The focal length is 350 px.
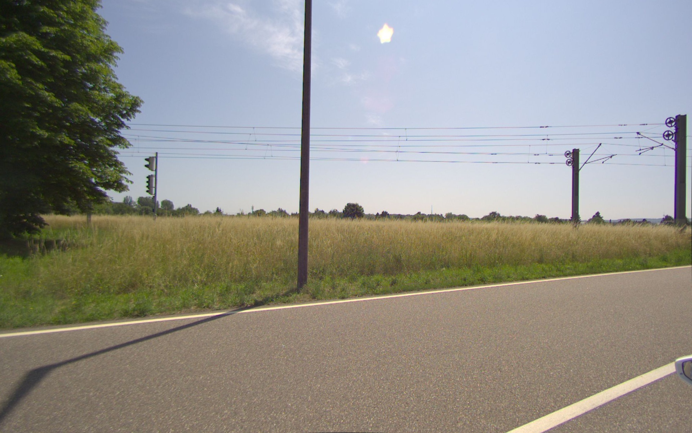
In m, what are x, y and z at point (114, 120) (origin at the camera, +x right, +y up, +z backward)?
(-8.29, 3.34, -12.57)

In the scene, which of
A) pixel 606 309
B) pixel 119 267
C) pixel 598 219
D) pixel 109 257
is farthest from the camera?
pixel 598 219

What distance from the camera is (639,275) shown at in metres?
9.46

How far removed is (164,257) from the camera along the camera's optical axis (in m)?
8.53

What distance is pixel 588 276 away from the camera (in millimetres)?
9321

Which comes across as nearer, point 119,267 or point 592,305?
point 592,305

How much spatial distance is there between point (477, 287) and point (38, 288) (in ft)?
27.6

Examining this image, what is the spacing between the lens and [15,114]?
397 inches

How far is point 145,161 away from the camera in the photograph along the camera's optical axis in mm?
20894

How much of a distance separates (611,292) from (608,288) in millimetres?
375

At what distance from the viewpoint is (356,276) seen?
824 cm

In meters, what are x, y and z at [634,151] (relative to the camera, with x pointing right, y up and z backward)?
(18.61, 4.23, -23.06)

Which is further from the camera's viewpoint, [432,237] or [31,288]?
[432,237]

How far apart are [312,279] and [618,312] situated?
5.25 m

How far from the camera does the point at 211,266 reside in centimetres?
811

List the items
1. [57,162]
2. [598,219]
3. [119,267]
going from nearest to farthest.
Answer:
[119,267] < [57,162] < [598,219]

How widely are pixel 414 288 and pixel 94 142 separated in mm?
10875

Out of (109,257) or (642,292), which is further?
(109,257)

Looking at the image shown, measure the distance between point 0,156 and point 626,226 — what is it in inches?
1008

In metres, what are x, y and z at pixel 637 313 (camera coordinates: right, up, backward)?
(4.66, -1.46, -5.72)

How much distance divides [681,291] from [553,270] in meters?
2.80

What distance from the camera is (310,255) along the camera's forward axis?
8926 millimetres

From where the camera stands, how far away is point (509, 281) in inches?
326
